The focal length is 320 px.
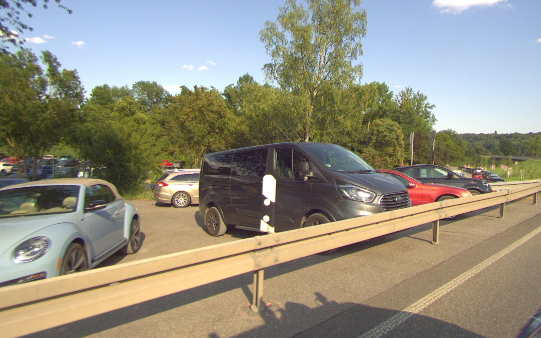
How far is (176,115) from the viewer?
2712cm

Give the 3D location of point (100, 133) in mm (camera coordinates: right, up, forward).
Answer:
(-8727, 1762, 16904)

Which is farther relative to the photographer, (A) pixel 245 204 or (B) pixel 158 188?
(B) pixel 158 188

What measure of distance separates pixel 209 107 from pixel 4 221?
78.7 feet

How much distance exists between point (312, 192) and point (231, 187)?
2.33 m

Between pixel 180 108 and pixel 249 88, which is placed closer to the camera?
pixel 249 88

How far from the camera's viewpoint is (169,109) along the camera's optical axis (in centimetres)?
2785

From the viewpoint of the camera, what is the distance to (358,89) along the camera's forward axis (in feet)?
66.1

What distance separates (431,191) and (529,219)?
90.9 inches

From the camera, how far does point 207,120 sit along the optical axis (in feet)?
92.7

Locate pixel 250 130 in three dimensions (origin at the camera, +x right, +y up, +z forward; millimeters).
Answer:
(-1813, 3399, 29955)

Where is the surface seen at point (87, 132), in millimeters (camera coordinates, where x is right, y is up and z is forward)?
(-14378, 2766, 25838)

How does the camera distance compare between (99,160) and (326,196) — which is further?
(99,160)

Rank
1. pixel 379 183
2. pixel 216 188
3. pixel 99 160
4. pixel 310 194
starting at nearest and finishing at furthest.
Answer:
pixel 379 183 → pixel 310 194 → pixel 216 188 → pixel 99 160

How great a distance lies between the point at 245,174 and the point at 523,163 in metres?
76.6

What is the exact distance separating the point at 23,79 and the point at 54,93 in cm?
196

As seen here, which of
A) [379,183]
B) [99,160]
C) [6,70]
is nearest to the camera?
[379,183]

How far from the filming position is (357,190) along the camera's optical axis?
5158 mm

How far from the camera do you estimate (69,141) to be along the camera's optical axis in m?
27.5

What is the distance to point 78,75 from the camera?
27232 mm

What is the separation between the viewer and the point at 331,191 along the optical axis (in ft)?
17.3

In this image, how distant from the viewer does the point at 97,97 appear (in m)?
65.9

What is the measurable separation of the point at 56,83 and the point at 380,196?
27.6 meters
